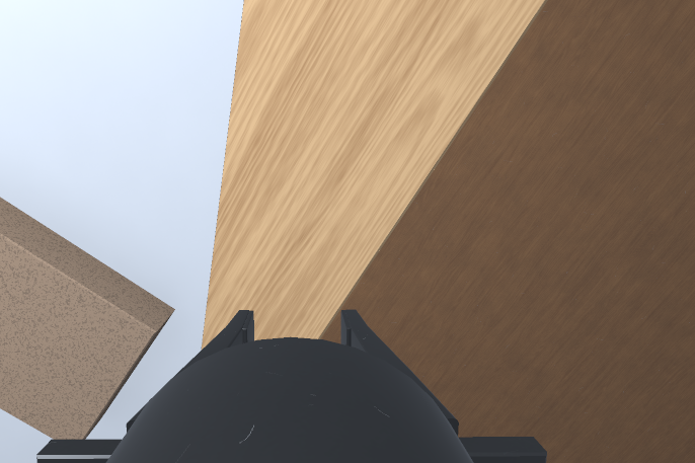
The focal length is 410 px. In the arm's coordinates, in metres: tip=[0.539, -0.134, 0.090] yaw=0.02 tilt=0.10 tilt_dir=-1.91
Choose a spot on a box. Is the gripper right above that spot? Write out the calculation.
Box: pixel (0, 296)
Going straight down, the gripper lands at: (304, 267)
Gap right in the image: about -0.169 m
Gap up in the image: about -0.008 m
Image right, in the arm's axes = (cos(yaw), sin(yaw)) = (cos(0.02), sin(0.02)) = (1.000, 0.020)
Image up, in the arm's axes = (-sin(yaw), cos(yaw)) = (-0.020, 1.000)
Move = gap right * image right + gap up * image up = -0.169 * (1.000, 0.020) + (-0.008) * (-0.020, 1.000) = (-0.169, -0.011) m
Goal = tip + move = (0.539, -0.134) + (-0.169, -0.011) = (0.370, -0.145) m
Distance to move = sqrt((-0.169)^2 + (-0.011)^2) = 0.169 m
Lined up (within 0.02 m)? 0.169 >= 0.02, so no
